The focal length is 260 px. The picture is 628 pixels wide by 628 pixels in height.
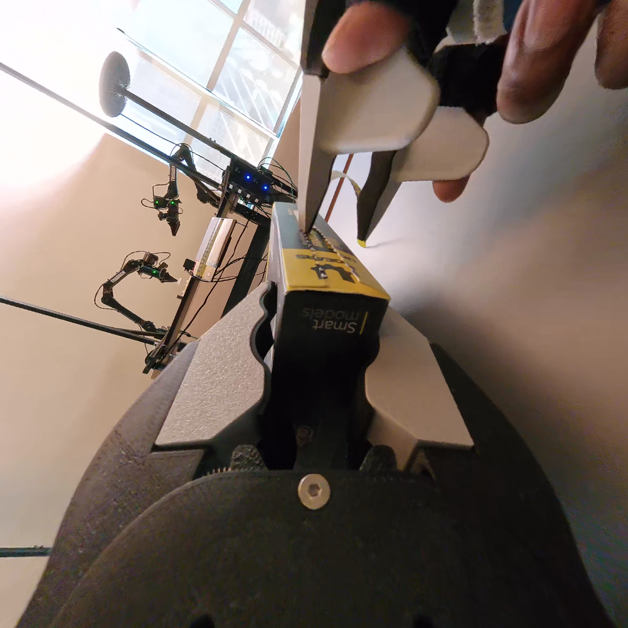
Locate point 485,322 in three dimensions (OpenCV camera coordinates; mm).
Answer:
(83, 4, 127)

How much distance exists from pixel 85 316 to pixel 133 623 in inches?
106.19

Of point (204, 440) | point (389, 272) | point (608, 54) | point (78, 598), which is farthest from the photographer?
point (389, 272)

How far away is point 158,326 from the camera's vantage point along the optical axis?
7.394 feet

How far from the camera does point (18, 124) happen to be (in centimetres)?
184.4

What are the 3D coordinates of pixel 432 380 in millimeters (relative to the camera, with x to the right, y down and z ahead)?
(35, 20, 78)

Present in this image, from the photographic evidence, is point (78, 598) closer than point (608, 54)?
Yes

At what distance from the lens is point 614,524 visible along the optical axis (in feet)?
0.245

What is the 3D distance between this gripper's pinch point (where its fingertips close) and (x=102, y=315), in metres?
2.593

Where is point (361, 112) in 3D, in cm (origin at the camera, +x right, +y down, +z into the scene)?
(1.9, -8.1, 10.6)

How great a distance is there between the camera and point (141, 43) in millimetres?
2141

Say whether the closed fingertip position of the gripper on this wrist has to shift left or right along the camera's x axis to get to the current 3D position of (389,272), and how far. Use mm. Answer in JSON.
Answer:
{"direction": "right", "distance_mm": 60}

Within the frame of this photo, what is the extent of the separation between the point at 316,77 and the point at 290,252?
2.79 inches

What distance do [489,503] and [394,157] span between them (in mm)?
160

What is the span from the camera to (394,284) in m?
0.198

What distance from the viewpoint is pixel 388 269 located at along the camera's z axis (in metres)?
0.211

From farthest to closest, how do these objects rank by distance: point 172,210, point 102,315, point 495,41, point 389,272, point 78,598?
point 102,315 > point 172,210 > point 389,272 > point 495,41 > point 78,598

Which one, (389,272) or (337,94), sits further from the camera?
(389,272)

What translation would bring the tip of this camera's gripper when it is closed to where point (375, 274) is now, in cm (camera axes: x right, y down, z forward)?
(5.2, -1.8, 7.2)

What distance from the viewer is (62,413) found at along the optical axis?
81.52 inches

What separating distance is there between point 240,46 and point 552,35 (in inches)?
135.20

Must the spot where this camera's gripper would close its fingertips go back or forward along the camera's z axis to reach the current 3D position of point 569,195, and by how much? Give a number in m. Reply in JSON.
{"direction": "back", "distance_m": 0.037}

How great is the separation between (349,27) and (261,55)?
11.237 feet

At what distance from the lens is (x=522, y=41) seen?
87 mm

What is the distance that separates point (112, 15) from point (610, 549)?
136.95 inches

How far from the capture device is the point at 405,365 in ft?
0.274

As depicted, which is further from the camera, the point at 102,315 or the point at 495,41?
the point at 102,315
